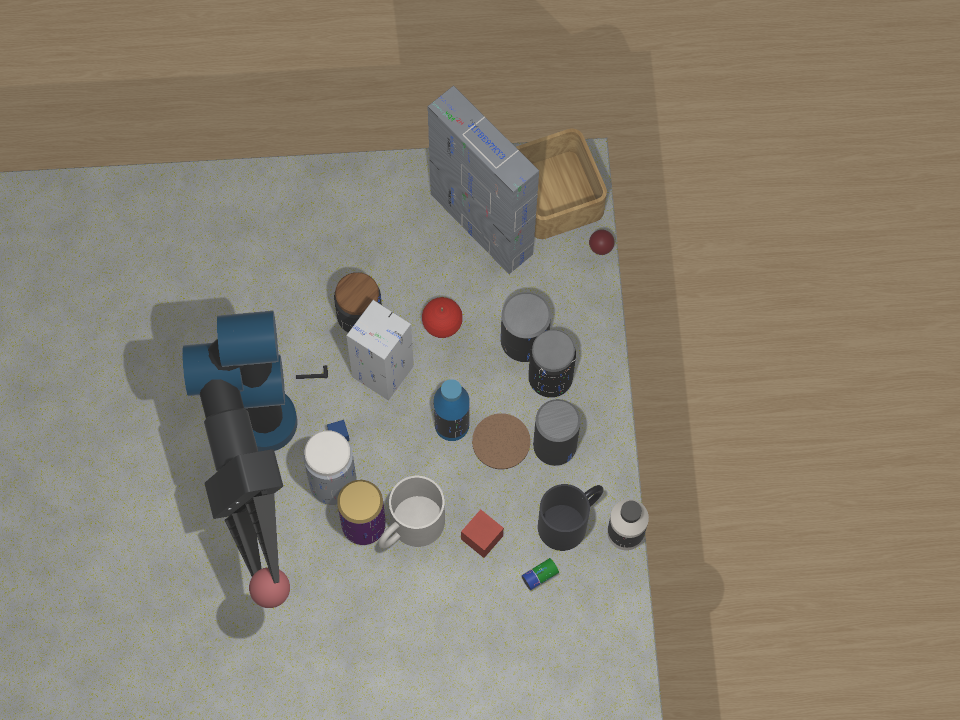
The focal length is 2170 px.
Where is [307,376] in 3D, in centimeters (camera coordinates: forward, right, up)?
(331.8, -26.3, -2.5)

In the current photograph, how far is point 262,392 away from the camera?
3.094 metres

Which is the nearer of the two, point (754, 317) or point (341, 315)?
point (341, 315)

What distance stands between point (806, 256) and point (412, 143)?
32.96 inches

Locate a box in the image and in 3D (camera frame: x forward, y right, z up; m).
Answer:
[482,179], at (3.174, 0.004, 0.263)

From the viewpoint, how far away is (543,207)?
3.423 metres

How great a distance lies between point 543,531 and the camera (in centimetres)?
318.7

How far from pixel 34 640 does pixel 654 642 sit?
0.906 m

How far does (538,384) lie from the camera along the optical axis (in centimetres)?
327.3

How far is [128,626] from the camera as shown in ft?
10.451

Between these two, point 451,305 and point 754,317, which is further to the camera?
point 754,317

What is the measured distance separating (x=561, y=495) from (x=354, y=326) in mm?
394

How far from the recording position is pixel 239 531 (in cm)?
305.4

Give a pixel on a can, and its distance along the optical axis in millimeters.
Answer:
[523,324], 3238 millimeters

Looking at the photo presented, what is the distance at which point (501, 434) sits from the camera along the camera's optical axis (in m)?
3.289

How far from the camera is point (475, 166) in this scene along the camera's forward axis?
315.9 centimetres

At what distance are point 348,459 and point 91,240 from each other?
0.603 meters

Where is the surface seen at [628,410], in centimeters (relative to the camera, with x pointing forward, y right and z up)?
(330.8, 22.6, -7.7)

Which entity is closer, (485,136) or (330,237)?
(485,136)
